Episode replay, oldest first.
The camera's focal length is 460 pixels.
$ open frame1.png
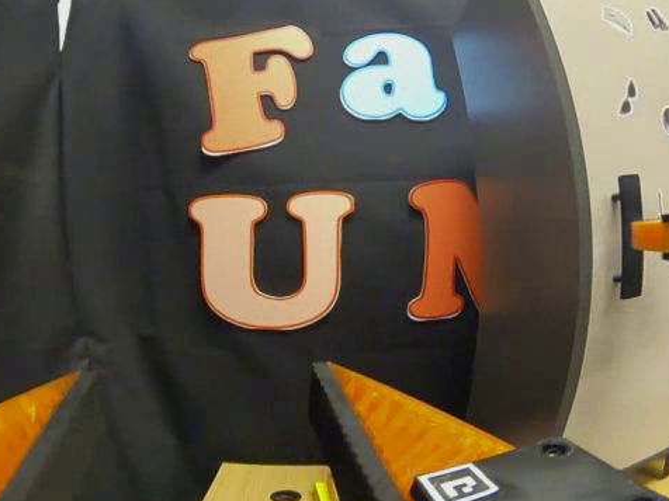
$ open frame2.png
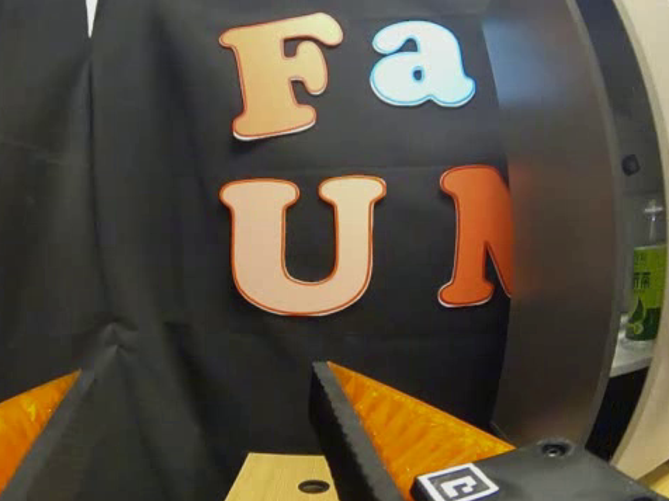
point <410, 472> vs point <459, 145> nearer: point <410, 472>
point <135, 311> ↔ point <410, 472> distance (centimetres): 90.8
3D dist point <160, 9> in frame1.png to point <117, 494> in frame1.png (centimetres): 136.9
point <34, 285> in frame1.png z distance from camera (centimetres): 73.5
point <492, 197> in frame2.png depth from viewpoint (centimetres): 87.3
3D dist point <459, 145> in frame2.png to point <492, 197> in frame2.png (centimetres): 14.0
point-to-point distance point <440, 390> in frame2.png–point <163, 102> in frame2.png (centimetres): 94.5
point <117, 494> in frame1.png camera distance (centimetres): 82.5
